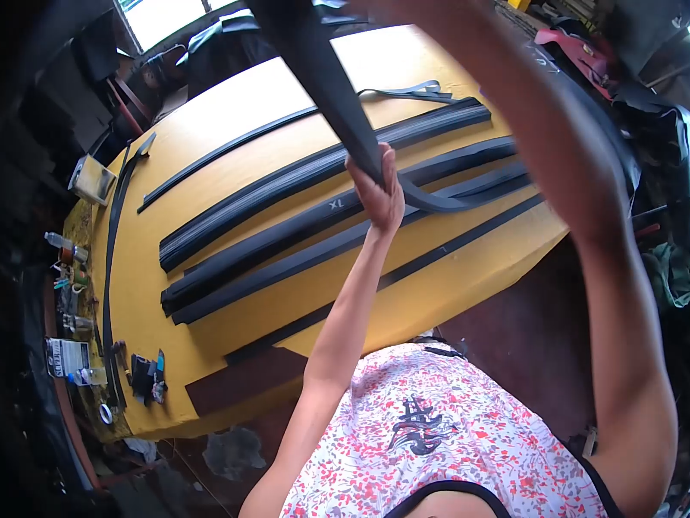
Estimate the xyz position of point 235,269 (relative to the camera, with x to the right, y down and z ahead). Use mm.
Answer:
(-277, 26, 627)

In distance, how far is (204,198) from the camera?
30.29 inches

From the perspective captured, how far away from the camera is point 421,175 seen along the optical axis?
2.054 ft

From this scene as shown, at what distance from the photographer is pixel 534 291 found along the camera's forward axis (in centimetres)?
105.9

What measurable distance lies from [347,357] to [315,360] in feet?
0.155

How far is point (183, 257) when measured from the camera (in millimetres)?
687

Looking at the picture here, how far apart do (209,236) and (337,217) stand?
1.249 feet

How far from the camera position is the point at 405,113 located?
2.490 ft

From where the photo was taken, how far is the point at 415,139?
676 mm

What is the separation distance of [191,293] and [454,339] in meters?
1.309

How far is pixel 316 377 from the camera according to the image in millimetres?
347

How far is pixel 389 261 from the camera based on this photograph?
60.2cm

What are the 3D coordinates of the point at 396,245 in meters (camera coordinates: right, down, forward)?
(0.118, -0.032, 0.611)

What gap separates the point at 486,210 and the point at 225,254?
70.4cm

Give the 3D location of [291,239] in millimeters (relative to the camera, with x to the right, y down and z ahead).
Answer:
(-131, -47, 644)

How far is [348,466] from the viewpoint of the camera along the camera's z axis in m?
0.199
